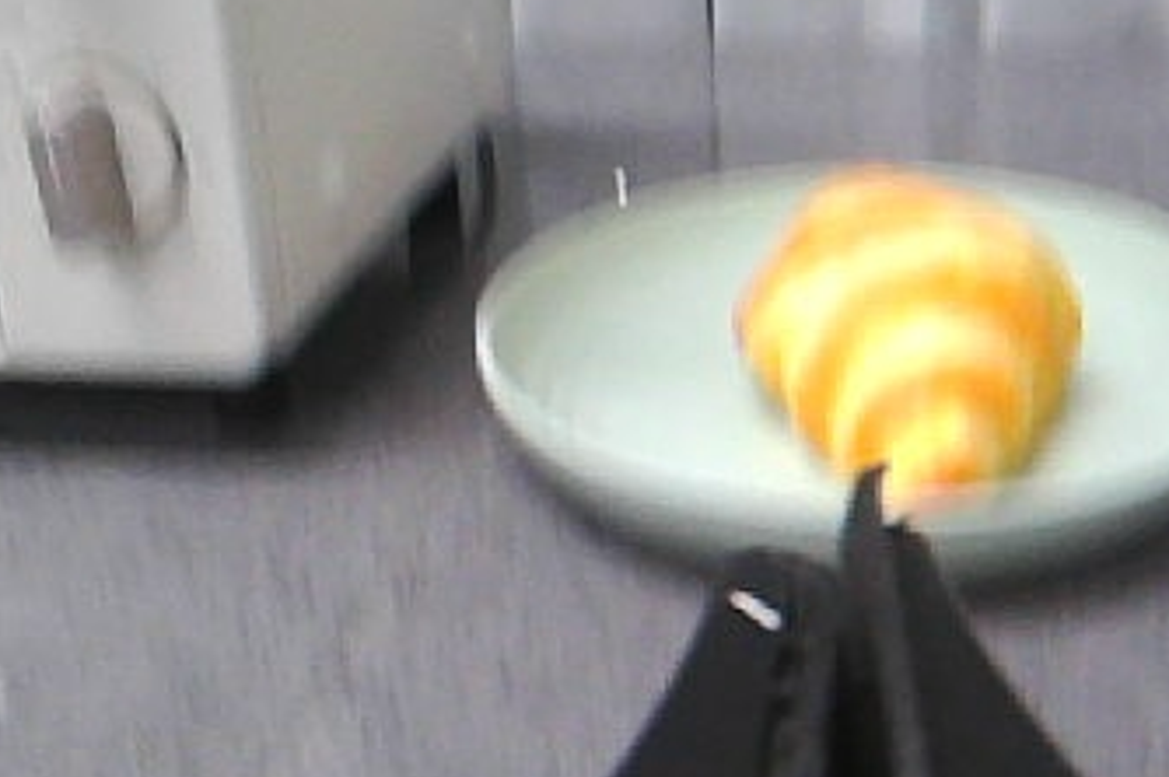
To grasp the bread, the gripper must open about 0.079 m.
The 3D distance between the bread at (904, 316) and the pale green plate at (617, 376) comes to 0.089 m.
